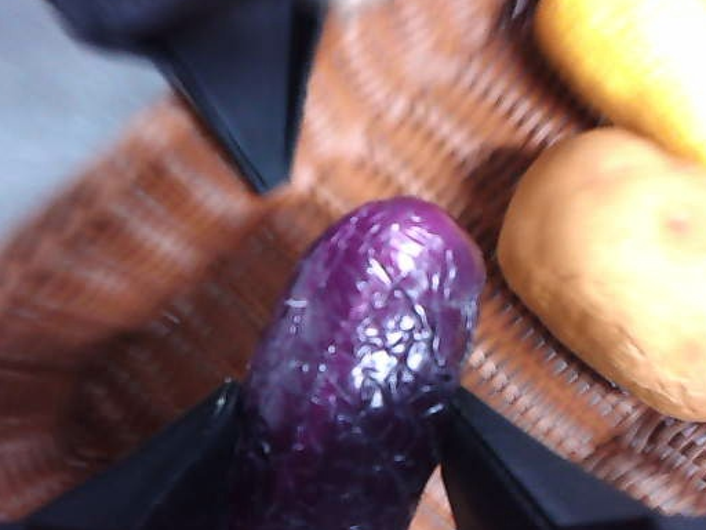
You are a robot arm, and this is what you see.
Operator: Which is farther away in this picture, the dark purple eggplant at (361, 384) or the orange-brown potato at (639, 280)?
a: the dark purple eggplant
b: the orange-brown potato
Robot: b
Operator: Is the basket floor at (94, 354) at less than 9 cm from the camera?
a: No
b: Yes
Robot: a
Operator: I'd like the distance from the camera to the spot at (634, 345).
a: 38.8 cm
b: 16.2 cm
c: 25.1 cm
Robot: b
Operator: Distance, the yellow corn cob at (639, 39) to the dark purple eggplant at (361, 384)?
a: 30.1 cm
b: 14.7 cm
Robot: b
Operator: What's the range from the camera to the yellow corn cob at (639, 39)?
a: 18.8 cm
b: 29.7 cm
Robot: a
Operator: What is the distance between the orange-brown potato at (639, 280) and the basket floor at (94, 354), measured point to point?
a: 9.9 cm
b: 40.8 cm
c: 25.5 cm
d: 15.9 cm
Robot: d
Operator: quick q: the spot at (33, 376) under 30 cm from the cam?
a: No
b: Yes
Robot: b
Operator: From the camera, how far is the spot at (46, 398)?
a: 7.4 cm
b: 11.8 cm
c: 30.2 cm
d: 18.9 cm
Robot: d
